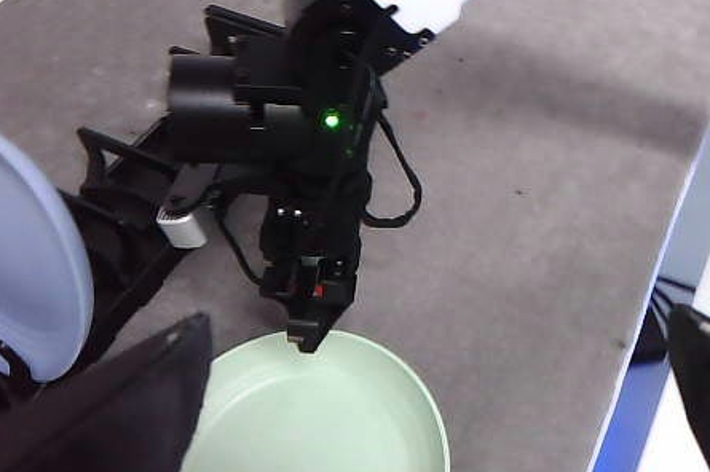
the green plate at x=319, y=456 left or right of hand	left
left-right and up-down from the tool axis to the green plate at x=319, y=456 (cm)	8.2 left, then 26.9 down
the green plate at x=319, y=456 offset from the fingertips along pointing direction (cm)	27.8
